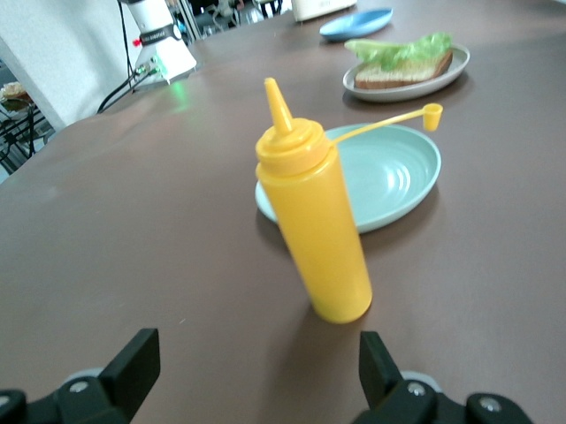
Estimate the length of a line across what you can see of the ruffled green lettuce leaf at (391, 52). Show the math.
True size ≈ 14.8 cm
Edges: (357, 55), (449, 48)
Size in pixels = √((449 - 357)² + (55 - 48)²) = 92 px
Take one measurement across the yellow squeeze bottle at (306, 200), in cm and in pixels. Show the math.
True size ≈ 4.2 cm
Edges: (276, 214), (345, 184)
Size in pixels = √((345 - 276)² + (214 - 184)²) = 75 px
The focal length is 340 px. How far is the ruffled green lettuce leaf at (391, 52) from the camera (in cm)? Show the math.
Depth = focal length × true size / size in pixels = 340 × 14.8 / 92 = 54.7 cm
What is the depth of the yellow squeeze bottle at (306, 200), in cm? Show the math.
Depth = focal length × true size / size in pixels = 340 × 4.2 / 75 = 19.0 cm
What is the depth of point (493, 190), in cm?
32.1
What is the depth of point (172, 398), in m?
0.25
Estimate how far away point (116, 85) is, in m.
1.33
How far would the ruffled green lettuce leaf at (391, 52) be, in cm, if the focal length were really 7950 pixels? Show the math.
Depth = focal length × true size / size in pixels = 7950 × 14.8 / 92 = 1278.9 cm
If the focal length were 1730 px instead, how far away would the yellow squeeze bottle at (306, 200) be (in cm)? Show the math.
Depth = focal length × true size / size in pixels = 1730 × 4.2 / 75 = 96.9 cm
